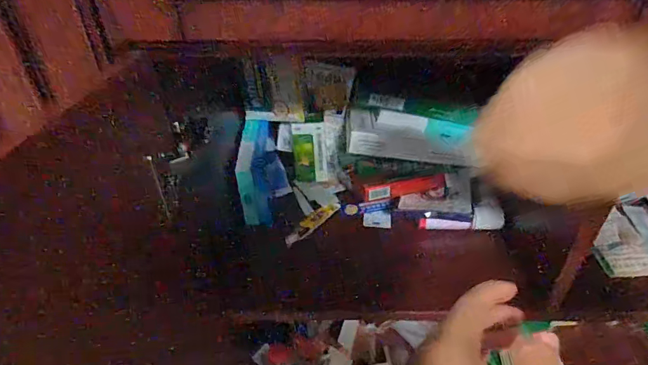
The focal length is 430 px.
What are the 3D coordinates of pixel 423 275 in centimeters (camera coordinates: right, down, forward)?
(14.5, 13.6, 62.2)

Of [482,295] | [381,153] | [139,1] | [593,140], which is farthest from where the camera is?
[381,153]

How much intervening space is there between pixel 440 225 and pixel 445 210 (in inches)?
0.89

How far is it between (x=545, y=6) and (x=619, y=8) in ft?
0.142

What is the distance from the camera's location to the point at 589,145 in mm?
210

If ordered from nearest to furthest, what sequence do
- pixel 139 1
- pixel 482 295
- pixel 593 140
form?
1. pixel 593 140
2. pixel 482 295
3. pixel 139 1

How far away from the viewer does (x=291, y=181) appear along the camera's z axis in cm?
69.1

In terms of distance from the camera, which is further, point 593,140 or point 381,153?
point 381,153

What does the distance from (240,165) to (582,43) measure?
0.461 metres

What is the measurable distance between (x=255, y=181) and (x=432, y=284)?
29.6 cm

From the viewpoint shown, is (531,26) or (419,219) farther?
(419,219)

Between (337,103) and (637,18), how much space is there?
0.424 metres

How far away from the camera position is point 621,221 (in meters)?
0.602

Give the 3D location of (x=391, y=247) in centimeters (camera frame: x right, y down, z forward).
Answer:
(10.0, 9.7, 63.3)

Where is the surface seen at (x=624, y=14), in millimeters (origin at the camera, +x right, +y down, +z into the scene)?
(190, -106, 271)

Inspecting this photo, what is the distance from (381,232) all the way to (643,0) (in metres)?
0.429

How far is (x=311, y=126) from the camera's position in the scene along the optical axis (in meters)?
0.654

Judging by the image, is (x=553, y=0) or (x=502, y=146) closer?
(x=502, y=146)

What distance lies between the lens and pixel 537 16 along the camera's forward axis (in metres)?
0.284

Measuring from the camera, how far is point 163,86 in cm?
43.8

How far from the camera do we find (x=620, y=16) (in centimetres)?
27.2

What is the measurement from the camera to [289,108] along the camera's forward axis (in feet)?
2.093

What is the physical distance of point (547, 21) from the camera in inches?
11.14
